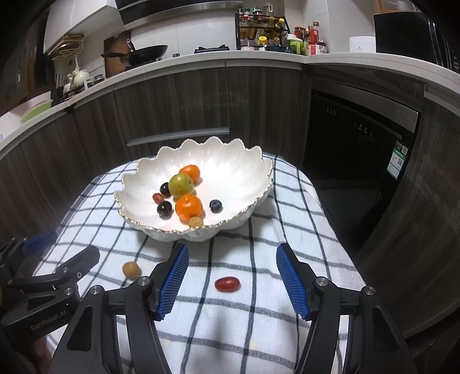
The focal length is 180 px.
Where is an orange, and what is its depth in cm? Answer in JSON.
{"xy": [189, 206], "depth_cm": 26.9}
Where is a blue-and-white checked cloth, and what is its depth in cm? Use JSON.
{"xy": [249, 330], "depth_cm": 15.4}
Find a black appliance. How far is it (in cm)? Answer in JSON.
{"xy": [360, 142], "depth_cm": 41.7}
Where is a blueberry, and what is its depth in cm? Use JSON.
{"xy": [216, 205], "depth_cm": 29.4}
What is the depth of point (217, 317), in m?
0.169
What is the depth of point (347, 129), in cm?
46.7
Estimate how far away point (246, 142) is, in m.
0.891
